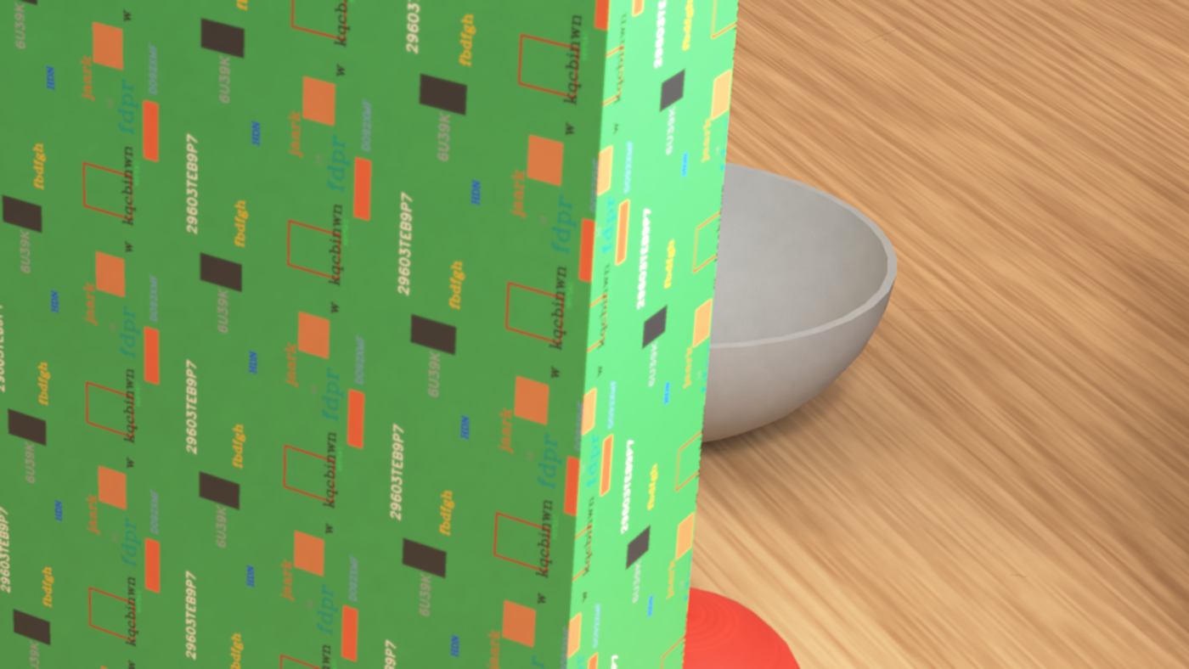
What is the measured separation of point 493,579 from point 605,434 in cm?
4.0

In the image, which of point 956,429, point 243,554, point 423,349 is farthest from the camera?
point 956,429

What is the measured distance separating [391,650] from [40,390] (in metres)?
0.097

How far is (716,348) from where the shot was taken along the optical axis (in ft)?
2.959

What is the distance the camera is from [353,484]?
622 millimetres

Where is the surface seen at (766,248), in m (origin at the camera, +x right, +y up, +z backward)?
(0.058, 0.029, -1.029)

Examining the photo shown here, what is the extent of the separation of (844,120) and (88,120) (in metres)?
0.643

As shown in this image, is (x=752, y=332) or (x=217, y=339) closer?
(x=217, y=339)

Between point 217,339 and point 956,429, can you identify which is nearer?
point 217,339

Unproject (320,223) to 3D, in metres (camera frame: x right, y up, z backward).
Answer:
(-0.054, 0.022, -0.602)

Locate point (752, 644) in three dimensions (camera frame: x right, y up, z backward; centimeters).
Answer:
(3.8, -7.5, -73.4)

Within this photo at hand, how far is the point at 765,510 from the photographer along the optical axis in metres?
0.927

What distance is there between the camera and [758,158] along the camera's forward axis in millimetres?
1187

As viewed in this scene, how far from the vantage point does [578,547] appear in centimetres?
60.2

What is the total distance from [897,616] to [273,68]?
13.55 inches

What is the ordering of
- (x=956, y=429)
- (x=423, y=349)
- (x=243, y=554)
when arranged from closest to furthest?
(x=423, y=349) < (x=243, y=554) < (x=956, y=429)

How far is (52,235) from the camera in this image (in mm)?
638

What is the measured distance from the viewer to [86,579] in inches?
26.35

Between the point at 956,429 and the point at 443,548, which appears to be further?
the point at 956,429

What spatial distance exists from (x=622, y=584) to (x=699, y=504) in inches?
11.88

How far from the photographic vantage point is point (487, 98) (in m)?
0.572

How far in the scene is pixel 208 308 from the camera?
0.624m

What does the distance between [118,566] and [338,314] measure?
0.307 ft
